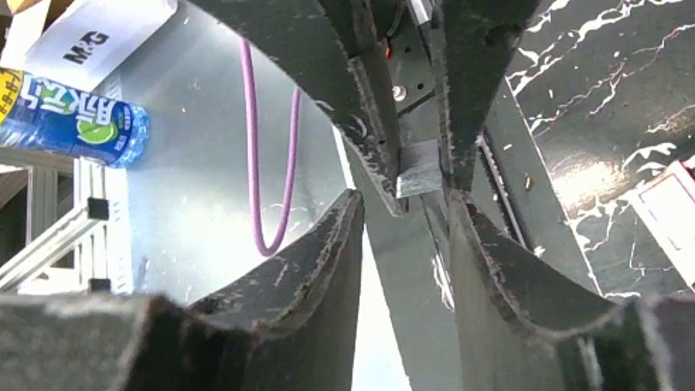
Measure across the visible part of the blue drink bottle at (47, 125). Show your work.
Actual size: about 7.9 cm
Opposite edges: (43, 150), (56, 81)
Apparent size = sqrt((56 - 43)^2 + (150 - 81)^2) = 70 px
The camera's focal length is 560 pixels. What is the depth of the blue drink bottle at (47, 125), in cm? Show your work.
Depth = focal length * actual size / apparent size = 560 * 7.9 / 70 = 63.2 cm
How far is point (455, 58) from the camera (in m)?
0.117
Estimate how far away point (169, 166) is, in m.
0.661
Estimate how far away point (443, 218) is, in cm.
44.1
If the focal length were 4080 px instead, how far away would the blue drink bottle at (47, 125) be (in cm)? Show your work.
Depth = focal length * actual size / apparent size = 4080 * 7.9 / 70 = 460.5 cm
